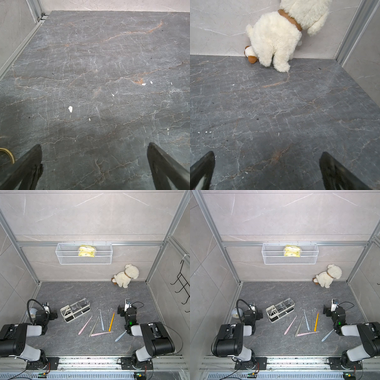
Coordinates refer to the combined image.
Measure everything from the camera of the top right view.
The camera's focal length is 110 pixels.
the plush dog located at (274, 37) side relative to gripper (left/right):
right
